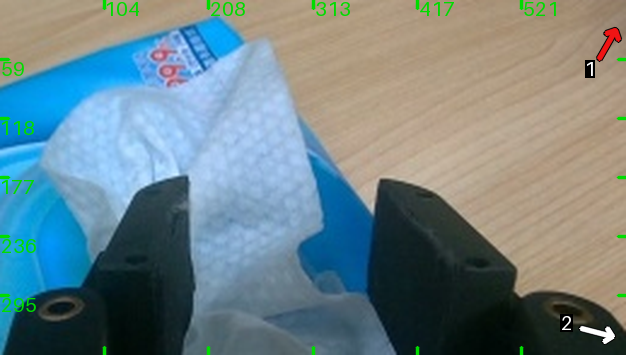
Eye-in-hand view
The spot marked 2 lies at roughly 6.9 cm from the camera.
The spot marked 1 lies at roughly 29.0 cm from the camera.
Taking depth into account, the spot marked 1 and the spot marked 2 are 26.5 cm apart.
